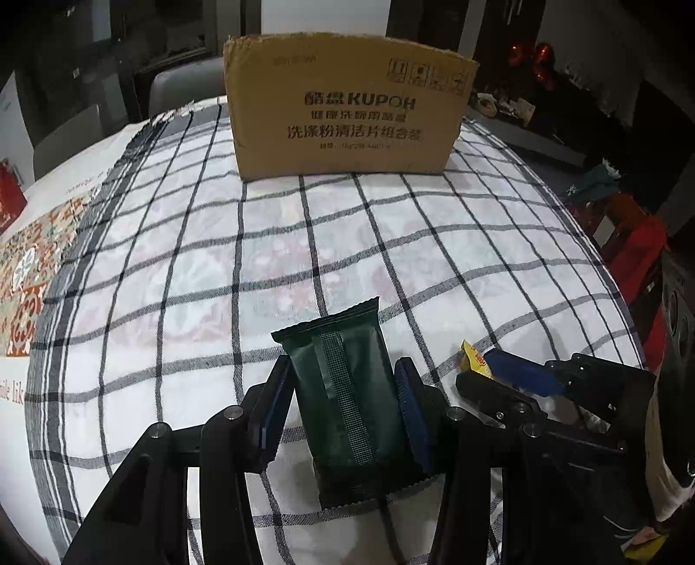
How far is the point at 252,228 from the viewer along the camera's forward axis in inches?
8.55

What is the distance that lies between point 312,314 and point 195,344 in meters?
0.08

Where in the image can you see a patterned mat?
(26,270)

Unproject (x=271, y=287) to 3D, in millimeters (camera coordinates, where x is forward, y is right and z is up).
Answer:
(188, -53, 6)

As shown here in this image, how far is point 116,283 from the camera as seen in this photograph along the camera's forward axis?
17.7cm

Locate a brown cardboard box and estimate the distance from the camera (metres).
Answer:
(348, 109), 0.199 metres

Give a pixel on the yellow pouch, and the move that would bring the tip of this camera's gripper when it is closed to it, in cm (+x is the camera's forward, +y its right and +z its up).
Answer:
[476,363], offset (1.1, 7.9, -0.5)

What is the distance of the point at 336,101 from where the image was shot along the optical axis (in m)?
0.19

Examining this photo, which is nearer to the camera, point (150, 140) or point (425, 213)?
point (425, 213)

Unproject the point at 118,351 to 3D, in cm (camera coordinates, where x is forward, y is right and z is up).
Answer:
(14.7, -17.3, -4.3)

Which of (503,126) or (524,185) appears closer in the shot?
(524,185)

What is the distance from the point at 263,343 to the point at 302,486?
0.09 m

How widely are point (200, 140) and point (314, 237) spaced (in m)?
0.29

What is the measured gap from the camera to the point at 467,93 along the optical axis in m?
0.19

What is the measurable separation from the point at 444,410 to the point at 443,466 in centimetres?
2.1

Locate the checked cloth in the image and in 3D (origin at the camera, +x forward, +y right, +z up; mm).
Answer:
(217,261), at (196, -101, 27)

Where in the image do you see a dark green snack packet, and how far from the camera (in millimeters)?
[348, 391], 111 millimeters

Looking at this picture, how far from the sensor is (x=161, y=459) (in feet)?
0.17

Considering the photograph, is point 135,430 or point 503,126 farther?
point 503,126

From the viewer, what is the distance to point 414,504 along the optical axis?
11.8cm

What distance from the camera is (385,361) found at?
118 mm

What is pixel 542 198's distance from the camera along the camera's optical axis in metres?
0.30
